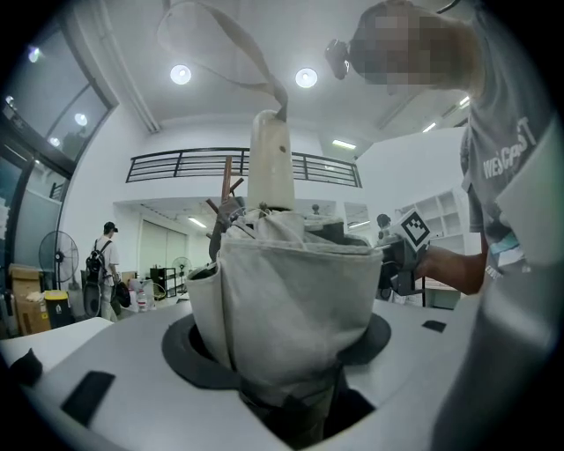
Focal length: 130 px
sensor-to-surface at column 233, row 125 distance ... 10 ft.
the surface at column 168, row 201 depth ... 7 ft.
the surface at column 168, row 201 to the surface at column 351, row 116 dist ... 16 ft.
dist the surface at column 307, row 189 to the surface at column 233, row 125 ... 9 ft.
the surface at column 177, row 248 depth (from camera) ... 15 ft.
